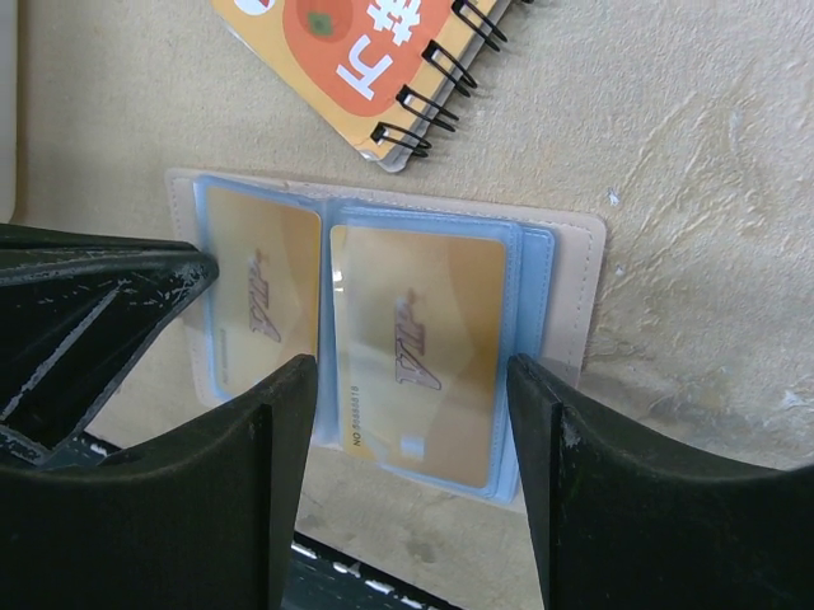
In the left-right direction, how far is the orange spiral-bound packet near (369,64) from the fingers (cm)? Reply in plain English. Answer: The TCP must translate sideways to align with the orange spiral-bound packet near (369,64), by 1.1 cm left.
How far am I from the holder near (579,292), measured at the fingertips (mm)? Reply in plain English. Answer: Measured from the fingertips, the holder near (579,292) is 53 mm away.
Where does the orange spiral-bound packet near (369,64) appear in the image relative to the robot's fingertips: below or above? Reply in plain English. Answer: The orange spiral-bound packet near (369,64) appears above the robot's fingertips in the image.
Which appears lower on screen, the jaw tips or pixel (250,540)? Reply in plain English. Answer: Pixel (250,540) is lower in the photo.
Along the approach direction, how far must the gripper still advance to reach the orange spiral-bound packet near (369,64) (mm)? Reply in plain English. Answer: To be level with the orange spiral-bound packet near (369,64), the gripper must still advance 52 mm.
